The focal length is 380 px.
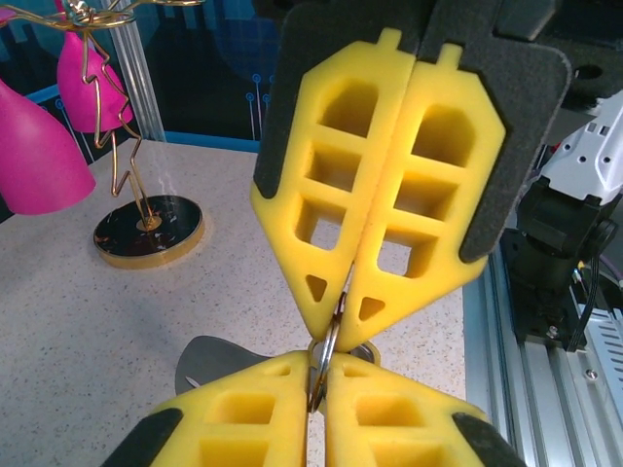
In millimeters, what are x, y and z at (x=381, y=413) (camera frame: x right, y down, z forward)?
(13, 35, 73)

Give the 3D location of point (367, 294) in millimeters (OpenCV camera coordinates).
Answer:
(12, 13, 79)

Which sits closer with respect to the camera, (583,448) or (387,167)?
(387,167)

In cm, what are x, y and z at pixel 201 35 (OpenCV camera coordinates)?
(-21.6, -38.6, 73.5)

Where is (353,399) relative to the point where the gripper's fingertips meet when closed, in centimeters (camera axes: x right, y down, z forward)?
(0.6, -0.4, -2.5)

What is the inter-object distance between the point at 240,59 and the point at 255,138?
0.541ft

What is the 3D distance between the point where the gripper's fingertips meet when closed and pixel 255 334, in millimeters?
350

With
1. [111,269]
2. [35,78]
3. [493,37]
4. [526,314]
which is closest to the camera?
[493,37]

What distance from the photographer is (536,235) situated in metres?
0.41

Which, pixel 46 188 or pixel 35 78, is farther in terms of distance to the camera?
pixel 35 78

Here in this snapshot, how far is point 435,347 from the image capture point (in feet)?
1.34

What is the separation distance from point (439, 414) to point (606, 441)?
0.39 metres

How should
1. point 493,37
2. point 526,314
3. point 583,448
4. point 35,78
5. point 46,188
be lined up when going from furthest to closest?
point 35,78
point 526,314
point 46,188
point 583,448
point 493,37

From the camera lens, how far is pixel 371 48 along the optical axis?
68 millimetres

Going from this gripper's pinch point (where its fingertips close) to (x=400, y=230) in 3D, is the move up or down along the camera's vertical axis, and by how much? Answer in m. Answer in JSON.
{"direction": "up", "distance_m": 0.035}

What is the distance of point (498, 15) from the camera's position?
0.06 m

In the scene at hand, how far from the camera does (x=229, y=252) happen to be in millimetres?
538

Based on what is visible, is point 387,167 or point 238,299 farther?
point 238,299

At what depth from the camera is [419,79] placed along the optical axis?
6.7 cm

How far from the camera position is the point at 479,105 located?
0.07 m

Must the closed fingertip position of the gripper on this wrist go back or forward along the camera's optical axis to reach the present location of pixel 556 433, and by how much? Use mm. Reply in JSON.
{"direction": "forward", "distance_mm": 245}

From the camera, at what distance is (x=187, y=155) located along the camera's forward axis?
77.5 centimetres

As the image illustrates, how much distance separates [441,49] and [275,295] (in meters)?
0.43

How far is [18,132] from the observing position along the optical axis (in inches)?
13.29

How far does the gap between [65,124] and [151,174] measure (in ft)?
0.56

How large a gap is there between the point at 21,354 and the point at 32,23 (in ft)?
1.72

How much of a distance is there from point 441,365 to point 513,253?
0.21 meters
